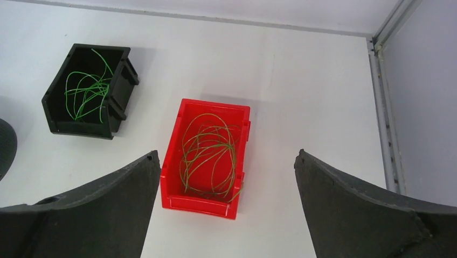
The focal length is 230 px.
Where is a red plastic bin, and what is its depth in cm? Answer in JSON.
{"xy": [180, 200], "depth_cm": 35.6}
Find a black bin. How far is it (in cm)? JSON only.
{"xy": [99, 123], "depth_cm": 41.4}
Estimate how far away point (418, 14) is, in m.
0.485
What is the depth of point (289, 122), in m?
0.463
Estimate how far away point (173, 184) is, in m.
0.374
